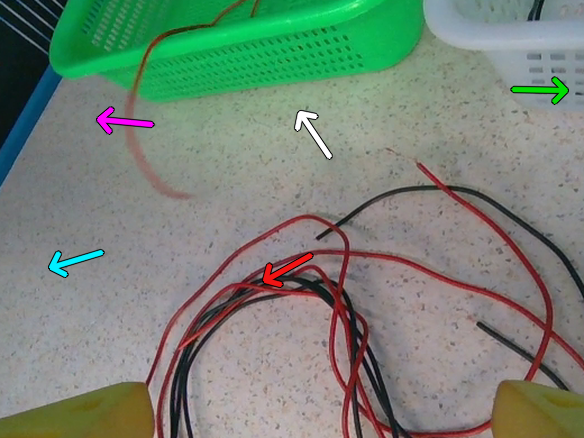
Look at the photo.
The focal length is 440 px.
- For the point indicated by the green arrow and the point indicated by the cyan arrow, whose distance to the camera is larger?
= point indicated by the cyan arrow
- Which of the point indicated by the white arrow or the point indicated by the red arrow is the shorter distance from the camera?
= point indicated by the red arrow
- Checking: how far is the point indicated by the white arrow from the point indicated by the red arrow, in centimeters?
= 14.9
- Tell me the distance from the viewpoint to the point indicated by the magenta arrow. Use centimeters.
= 53.9
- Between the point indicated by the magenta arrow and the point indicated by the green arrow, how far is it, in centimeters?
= 48.8
